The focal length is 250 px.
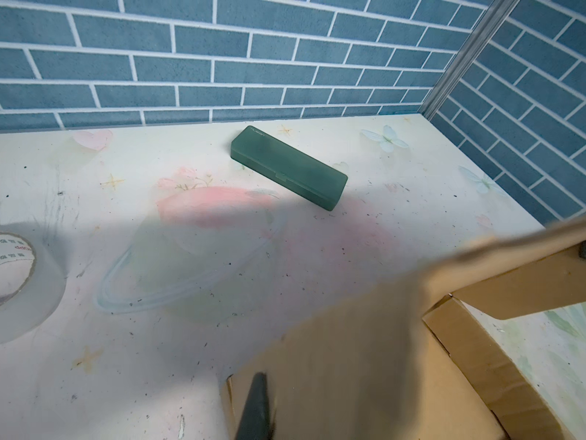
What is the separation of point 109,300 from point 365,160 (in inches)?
19.56

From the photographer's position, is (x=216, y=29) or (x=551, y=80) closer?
(x=216, y=29)

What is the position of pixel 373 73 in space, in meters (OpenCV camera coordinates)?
(0.181, -0.315, 0.627)

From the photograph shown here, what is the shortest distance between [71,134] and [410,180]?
611 mm

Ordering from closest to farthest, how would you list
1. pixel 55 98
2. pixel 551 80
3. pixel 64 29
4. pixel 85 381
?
pixel 85 381, pixel 64 29, pixel 55 98, pixel 551 80

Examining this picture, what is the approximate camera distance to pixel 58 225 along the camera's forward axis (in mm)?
267

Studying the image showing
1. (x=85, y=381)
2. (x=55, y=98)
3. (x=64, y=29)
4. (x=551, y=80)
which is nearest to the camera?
(x=85, y=381)

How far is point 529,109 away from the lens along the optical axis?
0.644 m

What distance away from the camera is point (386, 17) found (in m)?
0.537

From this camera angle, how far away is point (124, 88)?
1.289 feet

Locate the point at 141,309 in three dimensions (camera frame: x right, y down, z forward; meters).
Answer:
(-0.164, 0.090, 0.243)

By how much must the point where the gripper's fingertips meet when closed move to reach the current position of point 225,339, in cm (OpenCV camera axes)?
(-6.3, 6.3, 16.3)

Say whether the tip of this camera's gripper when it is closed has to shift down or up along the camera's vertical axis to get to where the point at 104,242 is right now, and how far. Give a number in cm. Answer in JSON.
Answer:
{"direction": "up", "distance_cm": 3.4}

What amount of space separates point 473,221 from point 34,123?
79.1cm

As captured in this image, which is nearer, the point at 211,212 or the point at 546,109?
the point at 211,212

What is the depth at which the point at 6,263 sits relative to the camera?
227 millimetres

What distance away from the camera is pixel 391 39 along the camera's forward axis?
580 mm

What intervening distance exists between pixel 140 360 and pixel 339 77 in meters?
0.612

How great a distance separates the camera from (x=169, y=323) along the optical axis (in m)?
0.244

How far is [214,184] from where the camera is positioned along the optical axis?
0.380 m

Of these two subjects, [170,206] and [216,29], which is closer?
[170,206]

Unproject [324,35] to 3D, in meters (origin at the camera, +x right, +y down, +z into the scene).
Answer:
(0.054, -0.320, 0.498)

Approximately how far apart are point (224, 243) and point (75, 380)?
19.5 centimetres

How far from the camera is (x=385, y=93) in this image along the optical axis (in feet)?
2.293

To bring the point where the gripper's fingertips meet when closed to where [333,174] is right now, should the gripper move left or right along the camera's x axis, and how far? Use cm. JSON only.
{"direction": "right", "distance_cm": 7.7}

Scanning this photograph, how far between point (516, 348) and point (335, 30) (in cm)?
56.5

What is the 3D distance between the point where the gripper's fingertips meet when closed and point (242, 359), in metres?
0.181
